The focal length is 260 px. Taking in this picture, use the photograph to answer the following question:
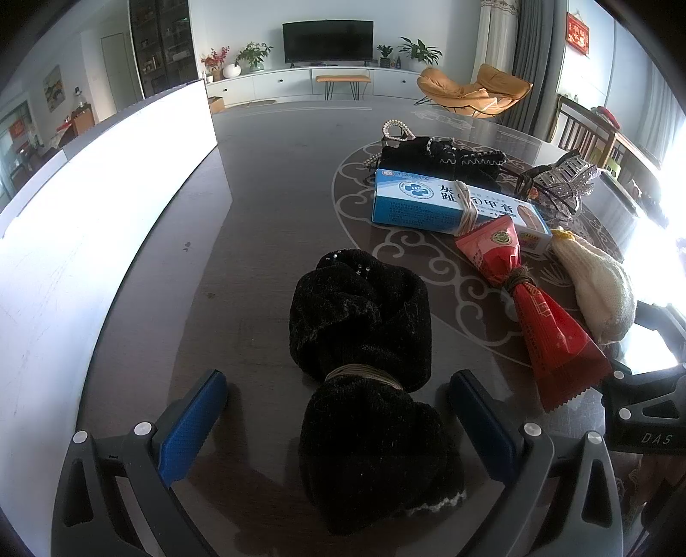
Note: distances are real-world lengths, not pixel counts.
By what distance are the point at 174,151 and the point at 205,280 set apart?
6.26 inches

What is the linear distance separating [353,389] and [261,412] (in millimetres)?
54

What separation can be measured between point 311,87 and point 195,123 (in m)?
2.648

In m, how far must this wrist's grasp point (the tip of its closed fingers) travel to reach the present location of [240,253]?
0.094

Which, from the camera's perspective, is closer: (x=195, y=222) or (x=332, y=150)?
(x=195, y=222)

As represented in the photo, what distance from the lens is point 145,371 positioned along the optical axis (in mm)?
114

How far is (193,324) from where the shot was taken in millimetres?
131

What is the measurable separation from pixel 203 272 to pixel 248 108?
0.442 metres

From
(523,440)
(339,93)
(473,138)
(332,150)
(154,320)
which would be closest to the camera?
(523,440)

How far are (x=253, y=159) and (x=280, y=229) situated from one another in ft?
0.432

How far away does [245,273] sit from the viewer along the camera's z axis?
0.152 metres

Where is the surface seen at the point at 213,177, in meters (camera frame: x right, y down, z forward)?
(-0.124, -0.119, 0.226)

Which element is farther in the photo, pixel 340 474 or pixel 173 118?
pixel 173 118

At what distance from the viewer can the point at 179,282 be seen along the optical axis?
0.148 m

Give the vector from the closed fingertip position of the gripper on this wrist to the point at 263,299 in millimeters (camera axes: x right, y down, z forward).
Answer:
(-40, -33, 10)

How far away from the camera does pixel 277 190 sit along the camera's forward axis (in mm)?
204

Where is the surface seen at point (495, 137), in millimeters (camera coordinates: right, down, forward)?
(274, -277, 339)

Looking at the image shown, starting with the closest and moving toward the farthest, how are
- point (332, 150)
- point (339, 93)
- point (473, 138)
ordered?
1. point (332, 150)
2. point (473, 138)
3. point (339, 93)

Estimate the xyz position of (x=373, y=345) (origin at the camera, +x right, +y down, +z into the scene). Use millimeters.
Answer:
(12, 16, 88)

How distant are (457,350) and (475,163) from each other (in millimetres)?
153

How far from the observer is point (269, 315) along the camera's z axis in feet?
0.443

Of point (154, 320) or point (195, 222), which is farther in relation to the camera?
point (195, 222)

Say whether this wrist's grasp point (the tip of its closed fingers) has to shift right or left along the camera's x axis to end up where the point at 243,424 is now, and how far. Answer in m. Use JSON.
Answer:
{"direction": "left", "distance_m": 0.041}

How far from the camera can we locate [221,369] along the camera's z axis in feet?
0.385

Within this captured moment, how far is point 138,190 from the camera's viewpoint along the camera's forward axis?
0.156 meters

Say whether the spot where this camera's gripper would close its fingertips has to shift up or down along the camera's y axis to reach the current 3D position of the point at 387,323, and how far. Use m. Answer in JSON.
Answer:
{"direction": "up", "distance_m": 0.026}

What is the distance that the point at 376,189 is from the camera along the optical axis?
162 mm
